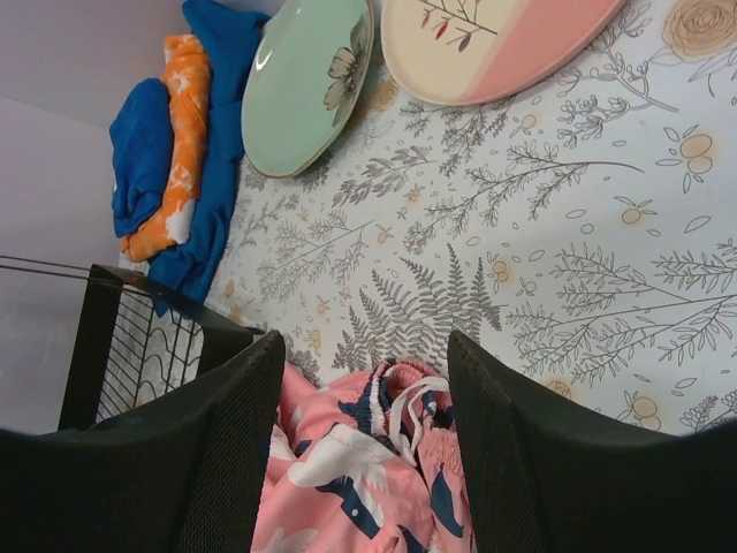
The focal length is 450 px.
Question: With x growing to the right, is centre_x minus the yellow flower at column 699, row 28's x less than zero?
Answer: yes

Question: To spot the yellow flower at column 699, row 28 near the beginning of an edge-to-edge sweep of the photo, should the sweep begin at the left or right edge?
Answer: right

